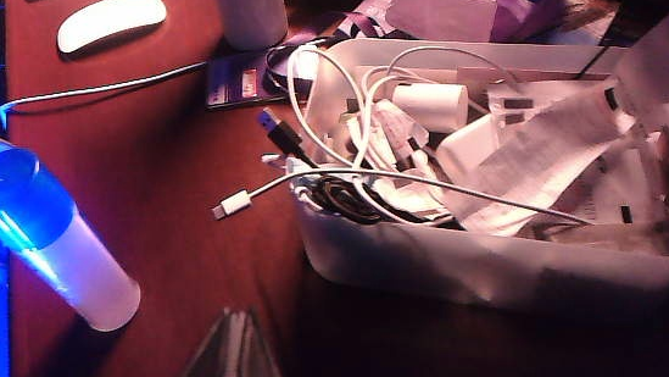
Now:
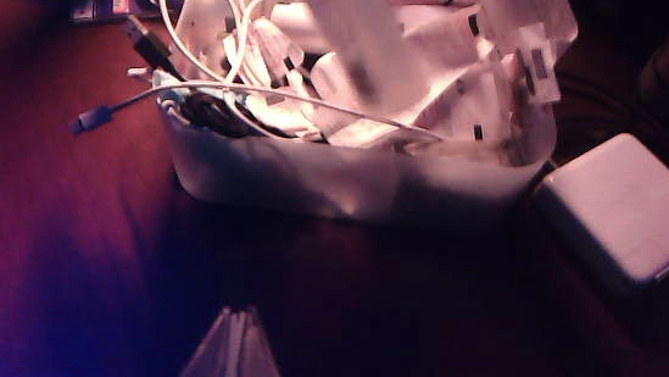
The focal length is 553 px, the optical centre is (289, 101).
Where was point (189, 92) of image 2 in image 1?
[320, 177]
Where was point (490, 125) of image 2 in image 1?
[639, 205]
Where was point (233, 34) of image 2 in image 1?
[357, 117]
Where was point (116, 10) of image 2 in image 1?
[245, 95]
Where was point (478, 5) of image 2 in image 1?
[614, 78]
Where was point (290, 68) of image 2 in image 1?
[415, 149]
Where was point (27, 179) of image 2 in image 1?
[171, 258]
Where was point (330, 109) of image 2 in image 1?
[462, 192]
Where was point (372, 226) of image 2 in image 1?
[512, 314]
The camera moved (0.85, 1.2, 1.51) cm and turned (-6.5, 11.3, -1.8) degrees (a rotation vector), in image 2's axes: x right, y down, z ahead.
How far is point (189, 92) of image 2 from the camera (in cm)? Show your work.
In image 1: (320, 177)
Lens distortion: small
With the camera's turn undone = (320, 177) rotated by (6.5, -11.3, 1.8) degrees = (209, 113)
Parallax in y = 113 - 92 = 21 px
Pixels from centre = 113 - 101 = 12 px
Depth = (focal length · move down - pixels from centre · move ahead) / parallax = (553 · 1.2 - 12 · 1.51) / 21 = (663.6 - 18.12) / 21 = 645.48 / 21 = 30.7 cm
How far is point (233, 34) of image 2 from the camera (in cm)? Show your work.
In image 1: (357, 117)
Lens distortion: small
With the camera's turn undone = (357, 117) rotated by (6.5, -11.3, 1.8) degrees = (248, 54)
Parallax in y = 54 - 34 = 20 px
Pixels from centre = 54 - 101 = -47 px
Depth = (focal length · move down - pixels from centre · move ahead) / parallax = (553 · 1.2 - (-47) · 1.51) / 20 = (663.6 - (-70.97)) / 20 = 734.57 / 20 = 36.7 cm
